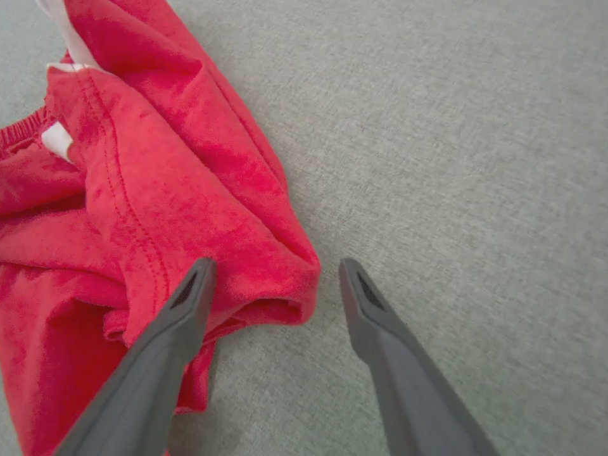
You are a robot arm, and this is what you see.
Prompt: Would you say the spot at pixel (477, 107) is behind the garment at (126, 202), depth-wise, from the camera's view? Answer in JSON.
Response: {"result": true}

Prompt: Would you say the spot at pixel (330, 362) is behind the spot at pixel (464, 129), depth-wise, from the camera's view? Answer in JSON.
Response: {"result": false}

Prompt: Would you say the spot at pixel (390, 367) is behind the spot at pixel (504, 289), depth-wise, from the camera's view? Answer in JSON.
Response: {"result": false}

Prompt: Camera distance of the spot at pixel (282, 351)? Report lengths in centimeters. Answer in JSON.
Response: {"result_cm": 13.0}

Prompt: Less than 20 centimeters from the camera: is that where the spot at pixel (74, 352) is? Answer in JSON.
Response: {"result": true}

